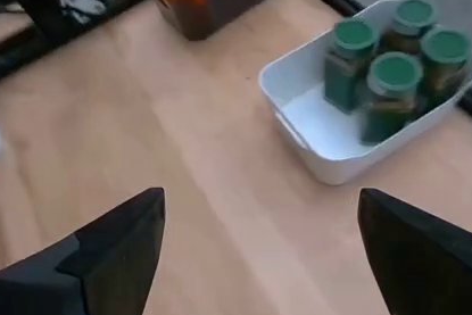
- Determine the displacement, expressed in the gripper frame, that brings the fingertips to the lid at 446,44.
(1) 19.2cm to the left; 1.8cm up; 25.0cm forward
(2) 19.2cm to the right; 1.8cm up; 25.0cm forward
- (2)
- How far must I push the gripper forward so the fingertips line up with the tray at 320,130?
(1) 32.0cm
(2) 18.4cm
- (1)
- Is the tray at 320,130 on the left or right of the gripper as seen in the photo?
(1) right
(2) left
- (1)
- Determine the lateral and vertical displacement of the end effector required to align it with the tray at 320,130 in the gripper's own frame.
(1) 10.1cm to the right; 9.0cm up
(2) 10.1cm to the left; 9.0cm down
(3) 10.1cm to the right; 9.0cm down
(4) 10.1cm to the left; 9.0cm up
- (3)
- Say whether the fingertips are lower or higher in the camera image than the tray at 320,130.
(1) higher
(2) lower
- (2)
